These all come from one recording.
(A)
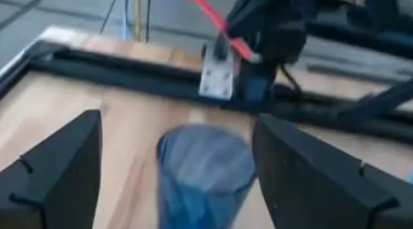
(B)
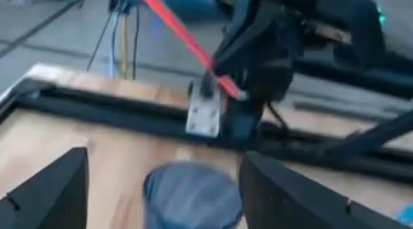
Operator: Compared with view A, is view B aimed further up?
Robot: yes
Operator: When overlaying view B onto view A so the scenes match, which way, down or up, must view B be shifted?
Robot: up
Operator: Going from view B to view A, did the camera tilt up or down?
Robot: down
